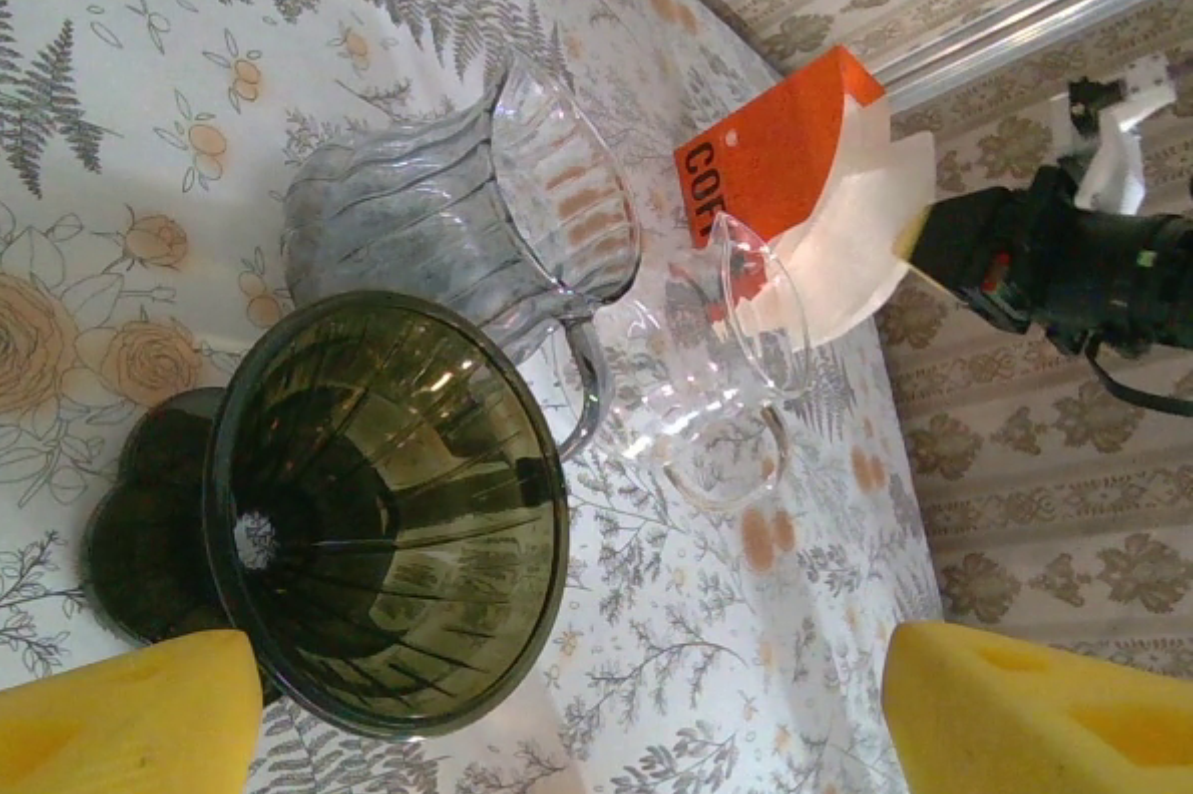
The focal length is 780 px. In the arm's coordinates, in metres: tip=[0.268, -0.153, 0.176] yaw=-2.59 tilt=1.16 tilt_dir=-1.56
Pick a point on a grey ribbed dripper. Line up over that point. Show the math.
Grey ribbed dripper: at (452, 225)
Spot straight below the gripper: (69, 710)
Gap right in the picture ≈ 0.047 m
Gap up in the picture ≈ 0.132 m
Picture right, in the arm's axes = (cos(yaw), sin(yaw)) = (cos(-2.59), sin(-2.59)) = (-0.852, -0.524)
Picture up, in the arm's axes = (-sin(yaw), cos(yaw)) = (0.524, -0.852)
Move = gap right × picture right + gap up × picture up = 0.047 × (-0.852, -0.524) + 0.132 × (0.524, -0.852) = (0.029, -0.137) m
Target = tip + move = (0.268, -0.153) + (0.029, -0.137) = (0.297, -0.290) m
Distance to move = √(0.029² + (-0.137)²) = 0.140 m
Already lined up (within 0.02 m)? 0.140 ≥ 0.02, so no
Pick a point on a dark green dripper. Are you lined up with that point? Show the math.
Dark green dripper: at (391, 506)
Spot straight below the gripper: (69, 710)
Gap right in the picture ≈ 0.064 m
Gap up in the picture ≈ 0.058 m
Picture right, in the arm's axes = (cos(yaw), sin(yaw)) = (cos(-2.59), sin(-2.59)) = (-0.852, -0.524)
Picture up, in the arm's axes = (-sin(yaw), cos(yaw)) = (0.524, -0.852)
Move = gap right × picture right + gap up × picture up = 0.064 × (-0.852, -0.524) + 0.058 × (0.524, -0.852) = (-0.024, -0.083) m
Target = tip + move = (0.268, -0.153) + (-0.024, -0.083) = (0.244, -0.236) m
Distance to move = √((-0.024)² + (-0.083)²) = 0.086 m
Lined up (within 0.02 m)? 0.086 ≥ 0.02, so no
